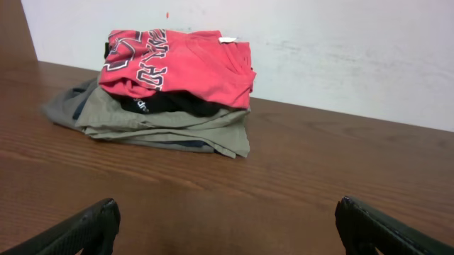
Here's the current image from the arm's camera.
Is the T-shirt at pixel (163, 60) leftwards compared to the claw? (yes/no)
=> yes
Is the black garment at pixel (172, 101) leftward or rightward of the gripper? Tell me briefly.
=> Left, judging by the image.
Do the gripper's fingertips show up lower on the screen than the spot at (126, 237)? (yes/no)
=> No.
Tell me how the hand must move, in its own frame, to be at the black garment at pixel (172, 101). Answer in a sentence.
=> It's 8.9 cm left, 5.1 cm down and 27.5 cm forward in the gripper's frame.
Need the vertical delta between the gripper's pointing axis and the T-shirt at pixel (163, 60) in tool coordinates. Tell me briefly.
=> 0.8 cm up.
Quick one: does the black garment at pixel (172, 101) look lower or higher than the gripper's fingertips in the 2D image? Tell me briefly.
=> In the 2D image, the black garment at pixel (172, 101) appears higher than the gripper's fingertips.
